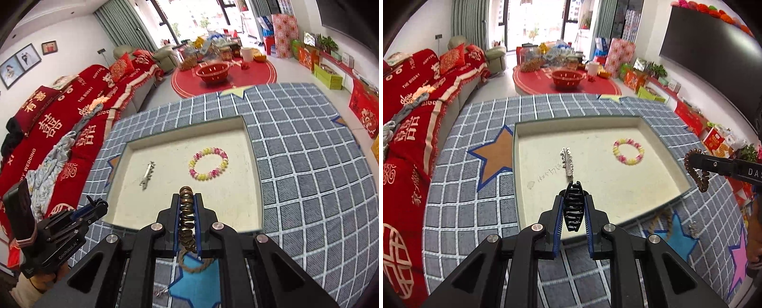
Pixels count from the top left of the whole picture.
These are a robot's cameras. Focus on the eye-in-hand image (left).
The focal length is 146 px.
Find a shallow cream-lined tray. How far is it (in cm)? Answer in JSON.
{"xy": [254, 166], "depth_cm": 21.2}
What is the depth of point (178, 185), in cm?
26.1
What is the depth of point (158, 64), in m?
1.962
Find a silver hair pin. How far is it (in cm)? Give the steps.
Location: (147, 176)
Opposite edges: (142, 187), (153, 161)
Span in the image = sqrt((153 - 142)^2 + (187 - 161)^2) = 28 px
True span ≈ 6.1 cm
Distance = focal length * true span / span in the image = 146 * 6.1 / 28 = 31.8 cm
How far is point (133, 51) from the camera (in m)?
2.030
